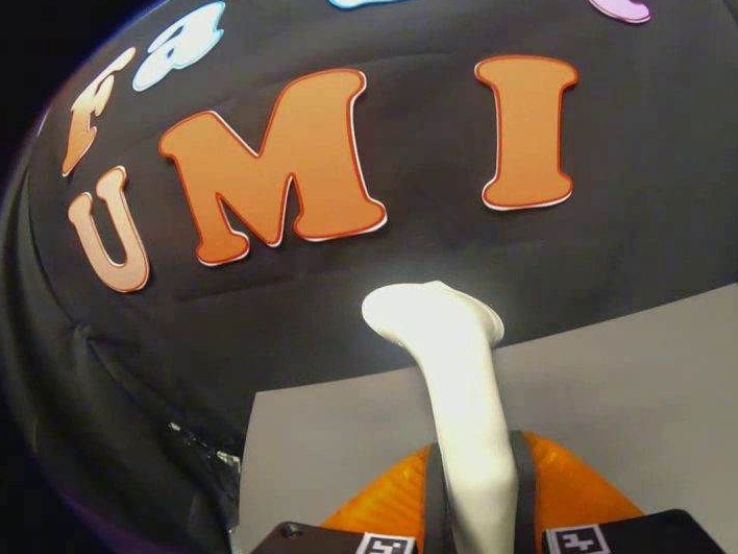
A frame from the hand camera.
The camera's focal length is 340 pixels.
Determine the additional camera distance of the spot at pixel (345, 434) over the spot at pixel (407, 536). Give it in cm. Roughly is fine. 16 centimeters
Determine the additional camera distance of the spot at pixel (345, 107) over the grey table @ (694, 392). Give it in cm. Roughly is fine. 34 centimeters
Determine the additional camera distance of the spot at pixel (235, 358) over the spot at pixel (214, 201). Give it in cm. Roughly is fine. 18 centimeters
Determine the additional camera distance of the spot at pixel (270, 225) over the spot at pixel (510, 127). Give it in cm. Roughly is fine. 11 centimeters
